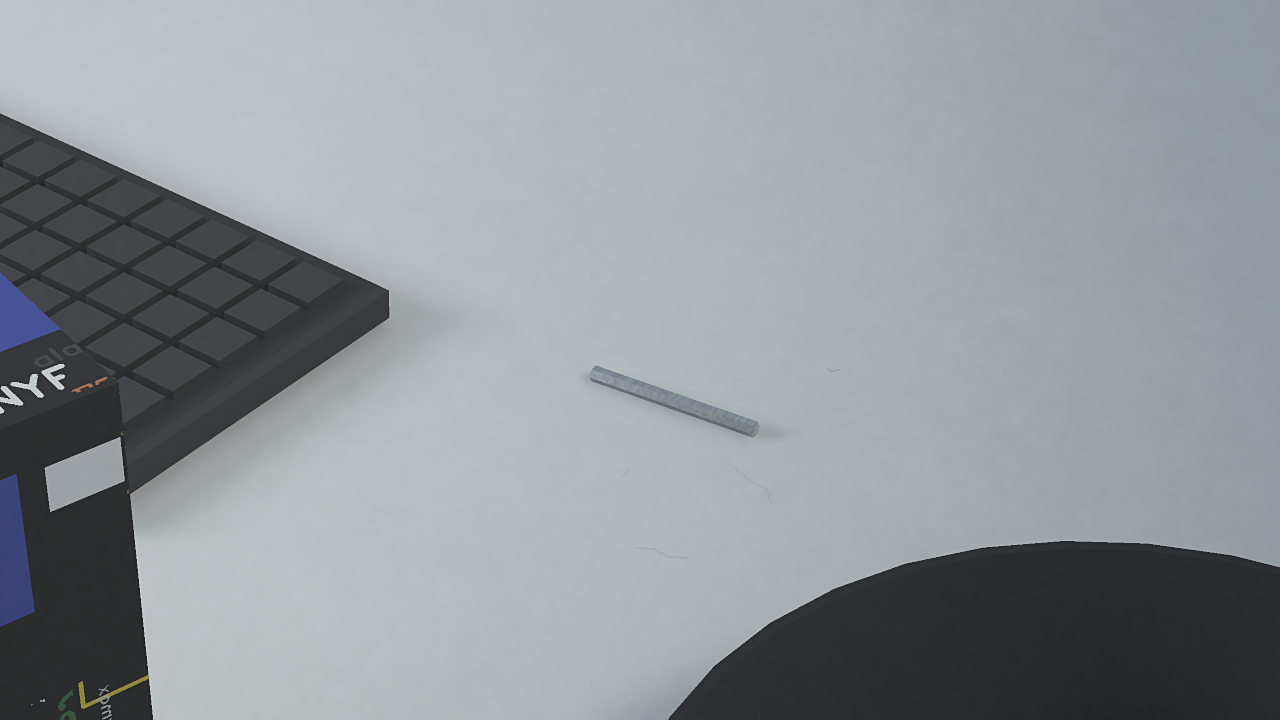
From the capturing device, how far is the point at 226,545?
2.438 feet

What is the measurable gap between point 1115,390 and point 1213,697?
153 mm

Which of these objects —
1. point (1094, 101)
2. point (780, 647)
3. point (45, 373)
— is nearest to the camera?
point (45, 373)

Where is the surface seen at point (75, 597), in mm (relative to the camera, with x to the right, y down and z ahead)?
(-112, 47, 542)

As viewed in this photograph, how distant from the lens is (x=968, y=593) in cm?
67.7

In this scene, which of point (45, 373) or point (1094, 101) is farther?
point (1094, 101)

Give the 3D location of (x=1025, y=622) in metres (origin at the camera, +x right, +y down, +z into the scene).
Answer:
(0.096, 0.065, 0.680)

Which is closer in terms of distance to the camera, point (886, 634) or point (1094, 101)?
point (886, 634)

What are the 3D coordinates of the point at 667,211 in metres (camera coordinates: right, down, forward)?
(0.009, -0.048, 0.888)

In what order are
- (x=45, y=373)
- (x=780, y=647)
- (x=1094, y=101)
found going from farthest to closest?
(x=1094, y=101), (x=780, y=647), (x=45, y=373)

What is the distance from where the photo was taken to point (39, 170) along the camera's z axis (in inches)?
34.10

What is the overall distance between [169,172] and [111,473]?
380 mm

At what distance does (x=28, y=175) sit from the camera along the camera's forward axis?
2.840 feet

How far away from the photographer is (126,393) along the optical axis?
0.77 meters

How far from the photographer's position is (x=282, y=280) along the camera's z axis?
2.686ft

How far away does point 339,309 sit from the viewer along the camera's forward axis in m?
0.81

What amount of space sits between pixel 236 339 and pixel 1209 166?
0.34 m

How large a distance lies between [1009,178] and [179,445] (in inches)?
11.93

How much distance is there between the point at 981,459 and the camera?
0.78 meters

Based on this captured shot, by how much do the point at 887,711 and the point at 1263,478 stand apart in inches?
6.67

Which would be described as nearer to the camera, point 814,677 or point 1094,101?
point 814,677

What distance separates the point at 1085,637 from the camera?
0.68 meters

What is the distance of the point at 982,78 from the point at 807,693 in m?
0.37
